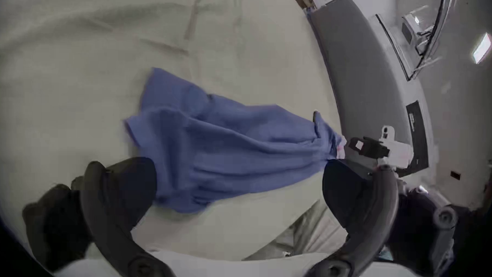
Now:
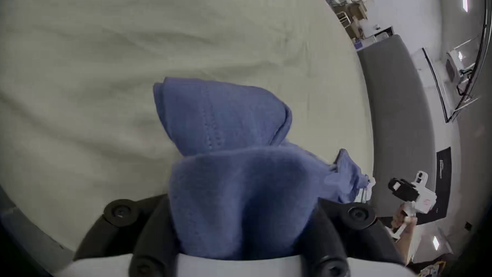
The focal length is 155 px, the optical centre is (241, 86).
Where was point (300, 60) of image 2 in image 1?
[238, 15]
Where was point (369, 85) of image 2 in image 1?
[323, 46]
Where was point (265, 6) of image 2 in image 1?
out of view
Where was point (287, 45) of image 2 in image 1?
[221, 0]
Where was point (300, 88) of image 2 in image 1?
[240, 43]
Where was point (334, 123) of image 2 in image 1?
[289, 81]
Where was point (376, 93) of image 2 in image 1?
[331, 53]
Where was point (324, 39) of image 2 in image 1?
out of view
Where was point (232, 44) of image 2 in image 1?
out of view
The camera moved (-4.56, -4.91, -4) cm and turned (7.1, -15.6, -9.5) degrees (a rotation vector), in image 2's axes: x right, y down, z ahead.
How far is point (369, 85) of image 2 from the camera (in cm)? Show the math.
In image 1: (323, 46)
Lens distortion: too large to triangulate
Depth by eye ≈ 102.2 cm
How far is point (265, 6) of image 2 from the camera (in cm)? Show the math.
In image 1: out of view, so can't triangulate
Depth by eye ≈ 37.2 cm
